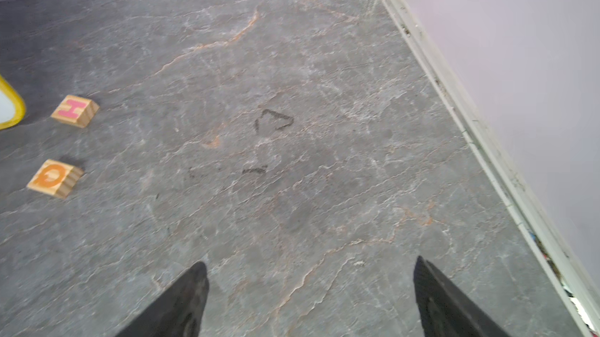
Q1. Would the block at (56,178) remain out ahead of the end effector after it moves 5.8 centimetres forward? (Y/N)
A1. Y

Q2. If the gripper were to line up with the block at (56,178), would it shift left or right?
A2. left

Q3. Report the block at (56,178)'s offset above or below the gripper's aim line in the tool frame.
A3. down 5.1 centimetres

